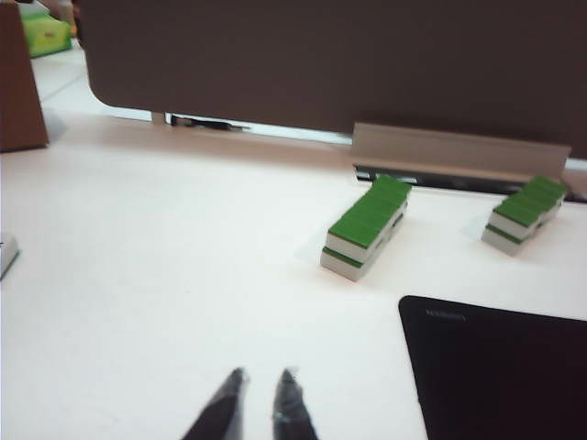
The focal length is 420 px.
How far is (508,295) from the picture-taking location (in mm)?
430

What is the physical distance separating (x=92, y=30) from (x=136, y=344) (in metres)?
0.491

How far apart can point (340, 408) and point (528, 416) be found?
0.456 feet

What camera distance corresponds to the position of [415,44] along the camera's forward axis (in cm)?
62.0

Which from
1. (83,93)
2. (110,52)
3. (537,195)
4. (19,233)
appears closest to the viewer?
(19,233)

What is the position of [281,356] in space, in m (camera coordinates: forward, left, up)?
(0.325, 0.016, -0.105)

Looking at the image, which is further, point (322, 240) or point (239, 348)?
point (322, 240)

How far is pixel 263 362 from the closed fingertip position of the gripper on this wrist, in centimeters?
23.5

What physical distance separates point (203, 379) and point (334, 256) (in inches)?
6.89

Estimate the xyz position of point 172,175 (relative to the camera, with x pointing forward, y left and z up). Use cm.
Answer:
(55.1, 17.0, 6.0)

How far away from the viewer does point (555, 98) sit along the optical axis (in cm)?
67.5

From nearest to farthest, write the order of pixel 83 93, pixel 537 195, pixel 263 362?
pixel 263 362 < pixel 537 195 < pixel 83 93

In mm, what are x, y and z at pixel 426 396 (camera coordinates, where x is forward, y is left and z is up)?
(309, -92, -129)

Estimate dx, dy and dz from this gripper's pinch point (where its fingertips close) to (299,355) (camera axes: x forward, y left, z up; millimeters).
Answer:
(234, -8, -68)

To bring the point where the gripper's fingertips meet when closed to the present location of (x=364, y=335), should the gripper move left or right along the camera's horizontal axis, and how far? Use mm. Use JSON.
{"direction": "right", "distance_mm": 63}

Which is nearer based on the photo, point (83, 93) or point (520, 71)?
point (520, 71)

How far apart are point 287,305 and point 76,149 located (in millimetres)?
400

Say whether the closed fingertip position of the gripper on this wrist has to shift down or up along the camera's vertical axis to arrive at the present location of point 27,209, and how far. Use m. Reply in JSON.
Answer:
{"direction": "up", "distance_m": 0.050}

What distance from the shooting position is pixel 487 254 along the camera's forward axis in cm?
49.3

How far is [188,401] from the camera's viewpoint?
0.283 metres

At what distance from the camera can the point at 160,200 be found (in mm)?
495

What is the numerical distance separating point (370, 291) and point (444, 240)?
152 millimetres

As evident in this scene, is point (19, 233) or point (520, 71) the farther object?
point (520, 71)

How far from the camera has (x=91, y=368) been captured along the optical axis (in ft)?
0.965

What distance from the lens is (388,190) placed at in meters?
0.497

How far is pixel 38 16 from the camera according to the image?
93.3 centimetres

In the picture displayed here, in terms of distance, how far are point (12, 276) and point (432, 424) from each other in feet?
1.177
